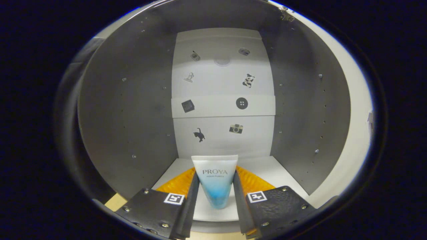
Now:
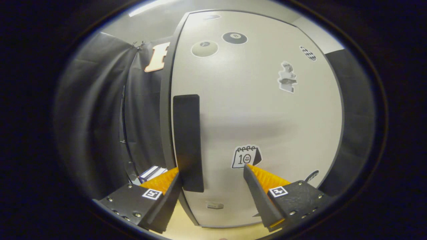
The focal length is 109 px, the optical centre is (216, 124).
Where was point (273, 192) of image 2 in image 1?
on the gripper
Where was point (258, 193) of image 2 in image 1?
on the gripper
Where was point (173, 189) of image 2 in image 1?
on the gripper
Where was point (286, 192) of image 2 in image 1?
on the gripper
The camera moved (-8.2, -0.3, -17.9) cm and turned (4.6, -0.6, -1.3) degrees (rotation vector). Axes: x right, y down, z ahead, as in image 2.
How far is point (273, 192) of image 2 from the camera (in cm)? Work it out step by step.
In image 1: it moves with the camera, so can't triangulate
Estimated depth ≈ 6.6 cm
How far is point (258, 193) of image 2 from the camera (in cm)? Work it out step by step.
In image 1: it moves with the camera, so can't triangulate
Estimated depth ≈ 8.2 cm
